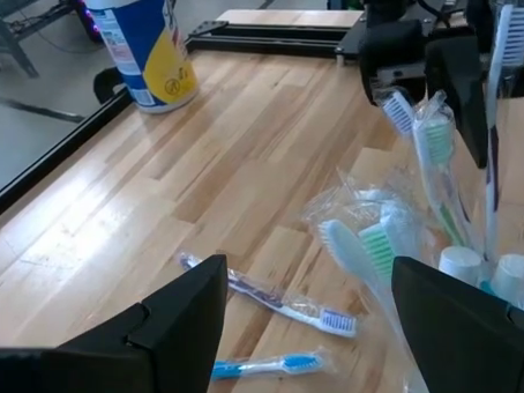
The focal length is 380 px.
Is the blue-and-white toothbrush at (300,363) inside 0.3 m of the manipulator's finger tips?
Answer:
Yes.
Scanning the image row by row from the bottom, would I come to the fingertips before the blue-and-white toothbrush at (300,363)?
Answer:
No.
